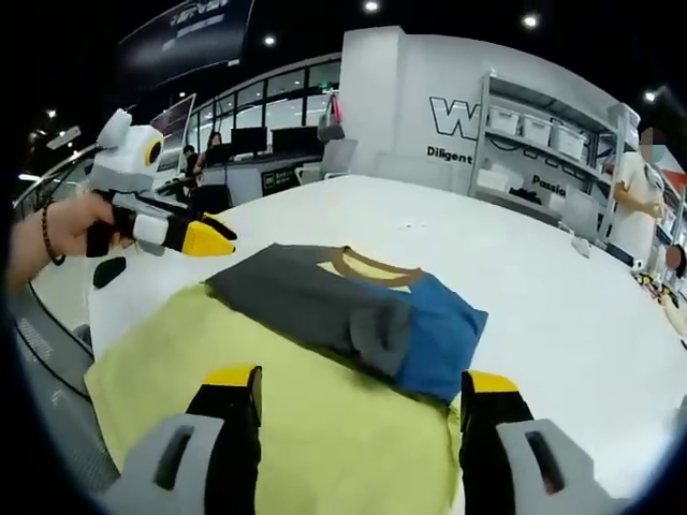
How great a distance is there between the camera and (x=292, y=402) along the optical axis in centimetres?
15.1

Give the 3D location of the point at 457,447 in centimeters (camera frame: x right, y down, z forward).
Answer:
(7.4, 13.3, 11.5)

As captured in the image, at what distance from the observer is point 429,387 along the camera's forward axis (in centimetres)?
15.7

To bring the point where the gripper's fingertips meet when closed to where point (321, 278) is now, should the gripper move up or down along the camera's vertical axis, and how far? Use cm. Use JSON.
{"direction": "up", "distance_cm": 4.2}

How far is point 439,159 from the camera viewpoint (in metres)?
2.243

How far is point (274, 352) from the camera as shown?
0.192 meters

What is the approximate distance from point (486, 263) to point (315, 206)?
17.34 inches

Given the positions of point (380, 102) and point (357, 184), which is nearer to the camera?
point (357, 184)

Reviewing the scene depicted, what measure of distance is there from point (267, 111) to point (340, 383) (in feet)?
14.564

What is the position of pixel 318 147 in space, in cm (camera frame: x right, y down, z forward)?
(-46.6, -145.5, 242.5)

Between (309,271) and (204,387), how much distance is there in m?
0.238

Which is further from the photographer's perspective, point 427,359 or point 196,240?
point 427,359

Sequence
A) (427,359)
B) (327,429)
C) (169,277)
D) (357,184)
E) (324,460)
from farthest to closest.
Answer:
(357,184) → (169,277) → (427,359) → (327,429) → (324,460)

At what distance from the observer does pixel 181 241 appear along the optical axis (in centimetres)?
14.9

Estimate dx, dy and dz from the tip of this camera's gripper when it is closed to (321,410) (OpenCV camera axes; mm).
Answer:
(-39, 54, 21)

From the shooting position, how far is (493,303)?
272 mm

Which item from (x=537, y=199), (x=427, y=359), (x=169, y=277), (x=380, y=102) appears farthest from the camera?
(x=380, y=102)

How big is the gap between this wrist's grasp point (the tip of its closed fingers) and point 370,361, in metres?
0.066

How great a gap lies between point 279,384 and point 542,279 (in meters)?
0.466

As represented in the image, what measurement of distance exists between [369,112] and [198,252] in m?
2.565

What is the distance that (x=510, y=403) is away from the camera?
2.44 inches

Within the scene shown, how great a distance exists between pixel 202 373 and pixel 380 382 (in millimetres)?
163

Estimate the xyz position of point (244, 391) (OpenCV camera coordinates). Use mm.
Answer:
(-48, 52, 78)

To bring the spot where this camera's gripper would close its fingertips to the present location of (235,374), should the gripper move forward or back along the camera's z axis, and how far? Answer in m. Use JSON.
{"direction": "back", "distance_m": 0.040}

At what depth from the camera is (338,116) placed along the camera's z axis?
7.074 feet

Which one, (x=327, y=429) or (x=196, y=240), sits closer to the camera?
(x=327, y=429)

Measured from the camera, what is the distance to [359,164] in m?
2.405
